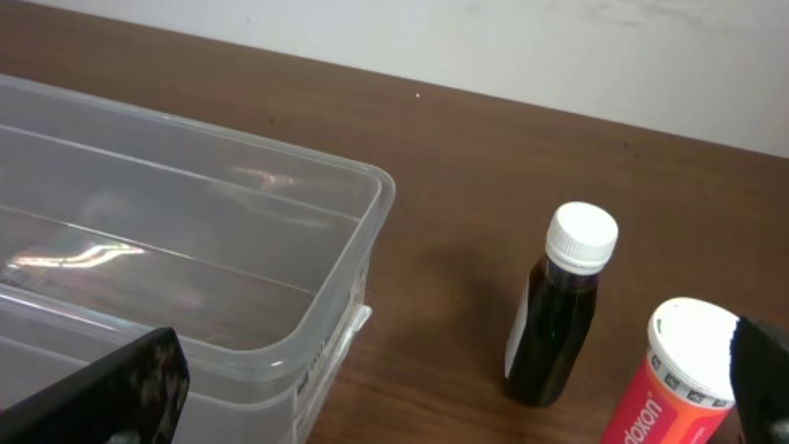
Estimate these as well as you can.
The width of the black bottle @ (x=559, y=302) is 0.03 meters.
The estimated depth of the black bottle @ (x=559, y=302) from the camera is 0.24 meters.
